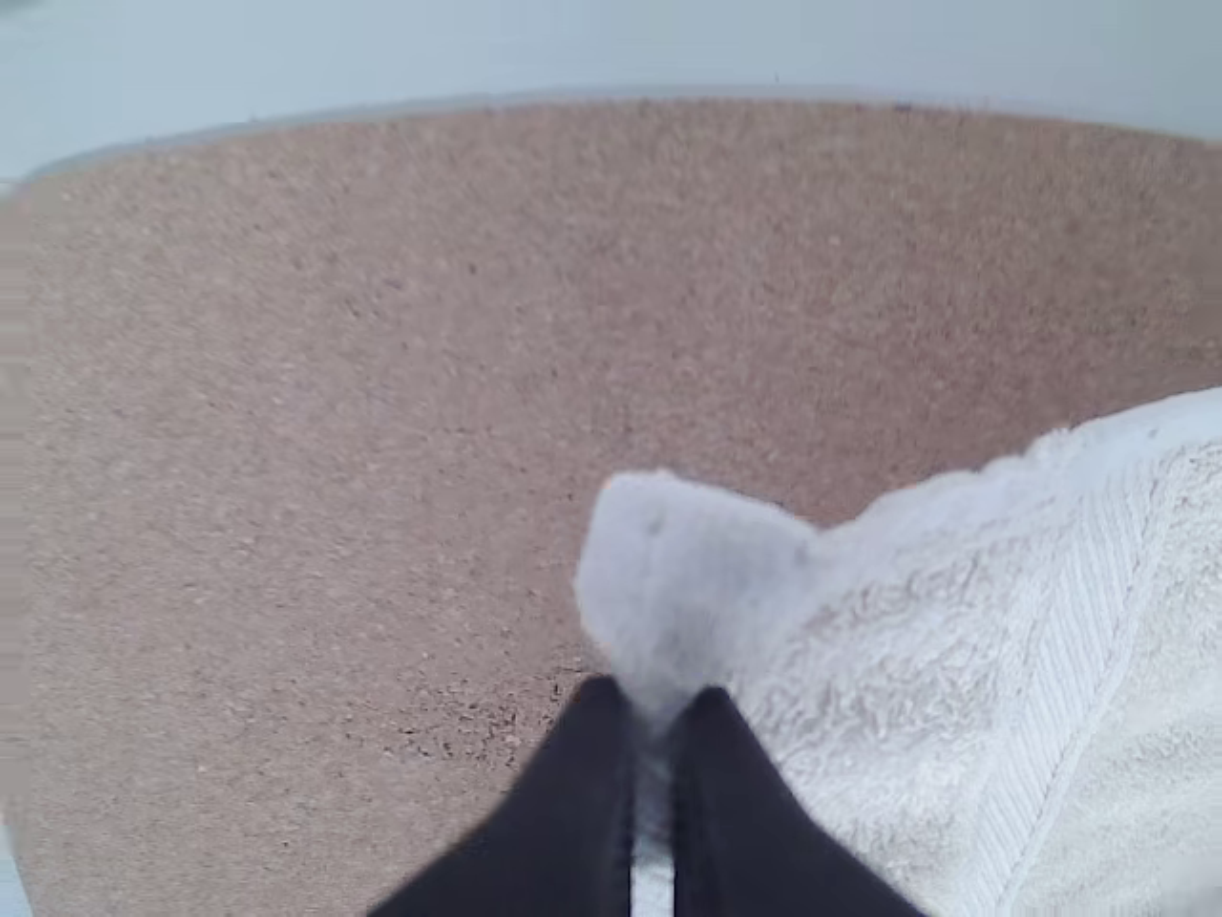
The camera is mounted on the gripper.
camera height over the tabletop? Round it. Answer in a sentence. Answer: The camera is at 20 cm.
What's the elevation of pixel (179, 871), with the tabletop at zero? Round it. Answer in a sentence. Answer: Its height is 0 cm.
